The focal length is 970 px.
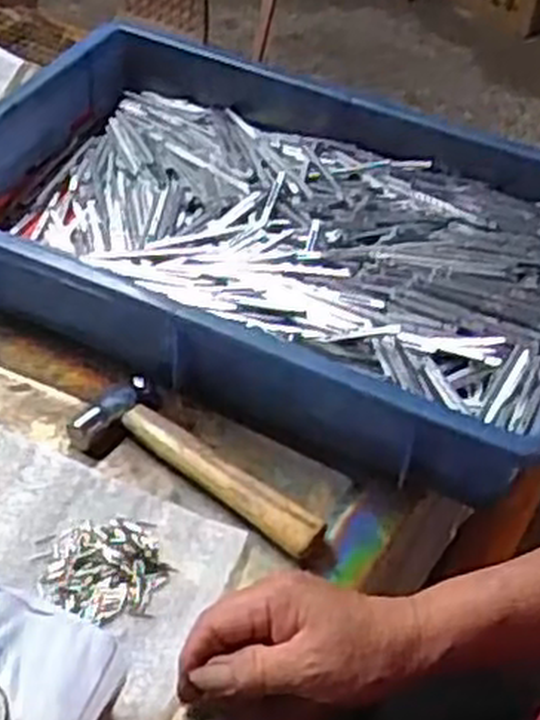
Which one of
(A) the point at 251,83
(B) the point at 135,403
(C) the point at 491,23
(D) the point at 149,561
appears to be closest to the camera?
(D) the point at 149,561

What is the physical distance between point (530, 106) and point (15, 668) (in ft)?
4.857

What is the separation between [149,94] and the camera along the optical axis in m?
0.760

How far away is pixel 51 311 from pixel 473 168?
311 millimetres

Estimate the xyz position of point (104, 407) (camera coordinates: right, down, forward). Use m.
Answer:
(-0.097, 0.028, 0.564)

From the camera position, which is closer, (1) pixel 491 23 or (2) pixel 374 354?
(2) pixel 374 354

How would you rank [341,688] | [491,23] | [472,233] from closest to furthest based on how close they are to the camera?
[341,688] < [472,233] < [491,23]

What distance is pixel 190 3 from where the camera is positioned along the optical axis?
1115 millimetres

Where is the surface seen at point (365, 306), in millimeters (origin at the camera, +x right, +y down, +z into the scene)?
(58, -33, 601)

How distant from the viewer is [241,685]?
435mm

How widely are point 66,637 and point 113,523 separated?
100 mm

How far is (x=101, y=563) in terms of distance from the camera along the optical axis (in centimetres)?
50.7

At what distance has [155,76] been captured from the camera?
0.758 meters

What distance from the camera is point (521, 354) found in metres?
0.571

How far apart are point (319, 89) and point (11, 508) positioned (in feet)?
1.230

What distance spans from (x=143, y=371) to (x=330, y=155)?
23.0 centimetres

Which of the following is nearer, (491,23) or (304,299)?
(304,299)

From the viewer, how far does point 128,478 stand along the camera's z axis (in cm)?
55.0

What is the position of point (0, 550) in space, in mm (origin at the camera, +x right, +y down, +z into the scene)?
(-142, 100, 506)

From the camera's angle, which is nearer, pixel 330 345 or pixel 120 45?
pixel 330 345

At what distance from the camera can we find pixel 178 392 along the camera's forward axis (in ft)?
1.923

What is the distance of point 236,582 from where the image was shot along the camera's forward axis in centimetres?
50.7

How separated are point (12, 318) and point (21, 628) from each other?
249 millimetres
